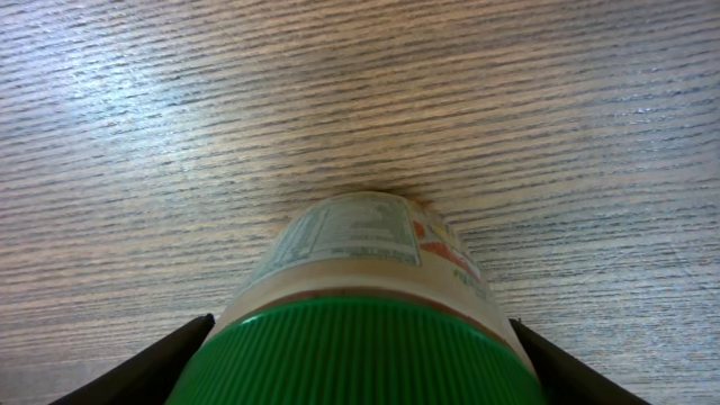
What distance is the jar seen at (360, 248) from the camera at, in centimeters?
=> 8.0 centimeters.
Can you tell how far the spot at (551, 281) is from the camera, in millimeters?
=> 119 millimeters.
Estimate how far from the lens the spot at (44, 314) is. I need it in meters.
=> 0.135 meters.
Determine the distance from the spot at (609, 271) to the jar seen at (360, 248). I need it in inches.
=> 3.5 inches.
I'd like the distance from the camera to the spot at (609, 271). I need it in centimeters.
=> 11.6 centimeters.
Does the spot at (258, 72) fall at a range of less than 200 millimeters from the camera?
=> Yes.
